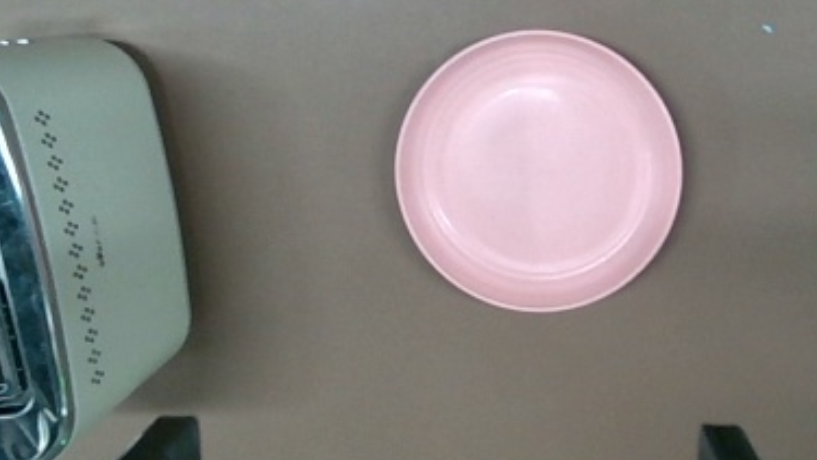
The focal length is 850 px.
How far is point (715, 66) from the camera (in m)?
0.588
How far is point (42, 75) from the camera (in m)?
0.503
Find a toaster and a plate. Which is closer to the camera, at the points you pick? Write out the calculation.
Toaster: at (9, 162), depth ≈ 45.7 cm
Plate: at (537, 153), depth ≈ 60.8 cm
Compare the depths: 45.7 < 60.8
Closer: toaster
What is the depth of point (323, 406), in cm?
65.5
